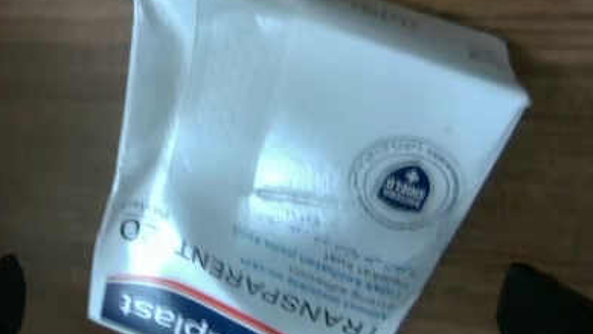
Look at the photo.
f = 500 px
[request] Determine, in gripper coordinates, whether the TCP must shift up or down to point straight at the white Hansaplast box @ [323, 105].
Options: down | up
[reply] up
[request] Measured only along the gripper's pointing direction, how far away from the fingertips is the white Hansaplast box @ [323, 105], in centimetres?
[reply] 1.8 centimetres.
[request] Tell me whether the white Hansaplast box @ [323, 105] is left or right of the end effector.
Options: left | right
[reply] right
